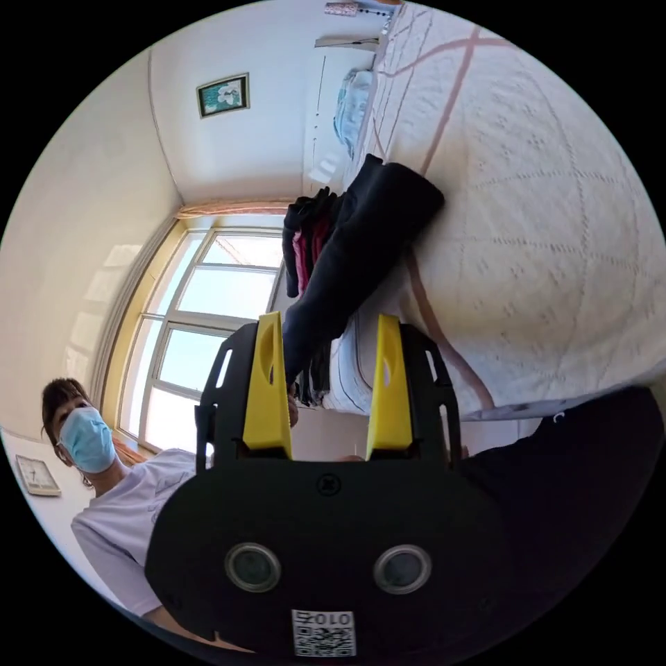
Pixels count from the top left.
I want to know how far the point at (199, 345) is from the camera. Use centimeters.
178.3
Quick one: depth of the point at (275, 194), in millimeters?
2120
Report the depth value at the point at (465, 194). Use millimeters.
71
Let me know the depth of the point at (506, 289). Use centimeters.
6.0
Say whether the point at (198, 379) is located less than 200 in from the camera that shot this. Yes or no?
Yes
